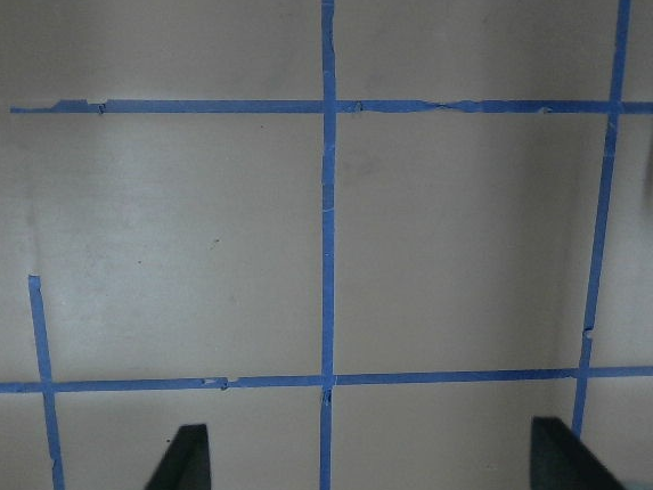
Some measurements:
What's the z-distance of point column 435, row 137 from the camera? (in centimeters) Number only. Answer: 43.5
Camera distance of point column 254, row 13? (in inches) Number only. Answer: 16.0
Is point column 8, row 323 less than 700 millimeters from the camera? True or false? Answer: true
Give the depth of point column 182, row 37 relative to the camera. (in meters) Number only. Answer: 0.407
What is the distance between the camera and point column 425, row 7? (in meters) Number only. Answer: 0.412
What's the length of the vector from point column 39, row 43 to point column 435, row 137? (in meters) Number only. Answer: 0.318
